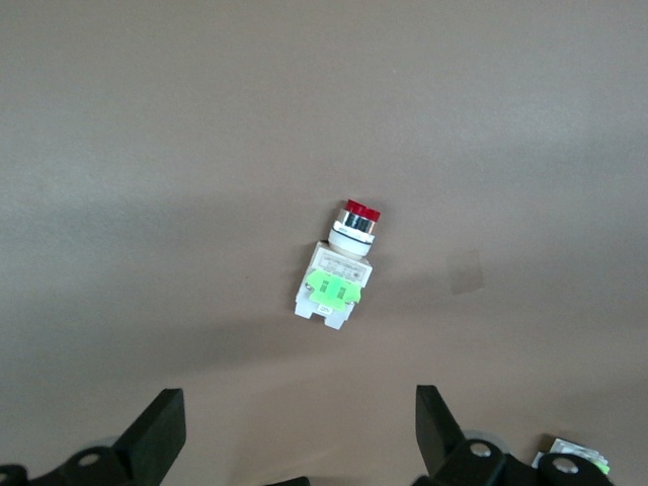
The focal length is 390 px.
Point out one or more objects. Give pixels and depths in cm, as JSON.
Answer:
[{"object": "red button", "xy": [338, 272], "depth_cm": 25.0}]

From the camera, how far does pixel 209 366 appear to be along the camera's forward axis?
281mm

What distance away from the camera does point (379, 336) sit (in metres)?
0.28

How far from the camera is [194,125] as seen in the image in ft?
0.83

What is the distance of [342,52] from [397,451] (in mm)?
291

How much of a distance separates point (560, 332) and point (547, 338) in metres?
0.01

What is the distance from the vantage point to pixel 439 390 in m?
0.29

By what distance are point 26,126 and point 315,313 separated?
0.22 metres

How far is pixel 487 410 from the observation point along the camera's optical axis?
0.30 metres

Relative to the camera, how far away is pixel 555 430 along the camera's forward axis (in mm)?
306

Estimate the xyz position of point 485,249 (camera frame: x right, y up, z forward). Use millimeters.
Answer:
(112, -2, 278)

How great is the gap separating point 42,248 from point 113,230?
0.05 meters

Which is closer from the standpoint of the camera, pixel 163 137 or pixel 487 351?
pixel 163 137

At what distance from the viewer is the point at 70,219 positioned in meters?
0.26

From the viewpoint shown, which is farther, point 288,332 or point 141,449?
point 288,332

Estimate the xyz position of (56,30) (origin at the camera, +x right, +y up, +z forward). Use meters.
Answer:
(-0.166, 0.133, 0.238)

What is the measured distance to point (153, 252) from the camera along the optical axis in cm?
26.5

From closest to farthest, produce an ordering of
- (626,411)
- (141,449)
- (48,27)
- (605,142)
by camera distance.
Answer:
1. (141,449)
2. (48,27)
3. (605,142)
4. (626,411)
